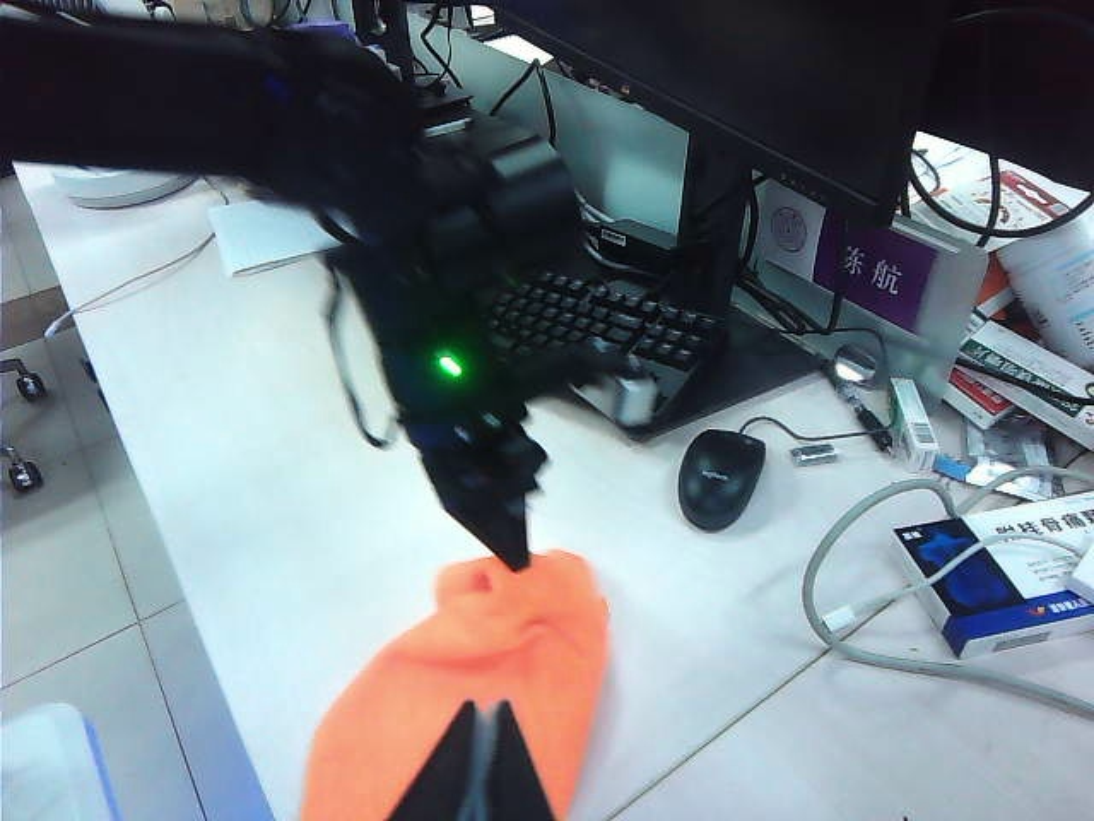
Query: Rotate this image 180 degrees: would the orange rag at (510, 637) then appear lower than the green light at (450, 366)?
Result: No
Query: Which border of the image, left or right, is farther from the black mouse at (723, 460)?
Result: Left
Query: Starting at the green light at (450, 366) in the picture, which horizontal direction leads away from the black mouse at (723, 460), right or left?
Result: Left
